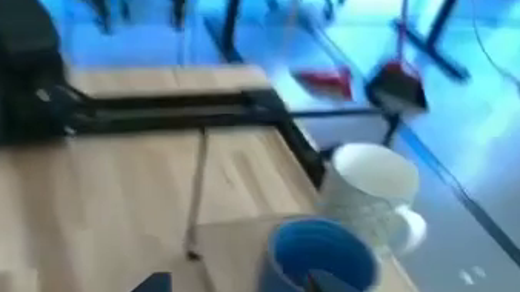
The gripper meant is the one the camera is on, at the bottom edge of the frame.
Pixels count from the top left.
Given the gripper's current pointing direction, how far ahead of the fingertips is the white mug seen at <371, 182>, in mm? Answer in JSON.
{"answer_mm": 363}
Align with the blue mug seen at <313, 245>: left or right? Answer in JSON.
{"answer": "right"}
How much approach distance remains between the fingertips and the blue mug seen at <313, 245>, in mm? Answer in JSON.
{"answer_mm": 278}
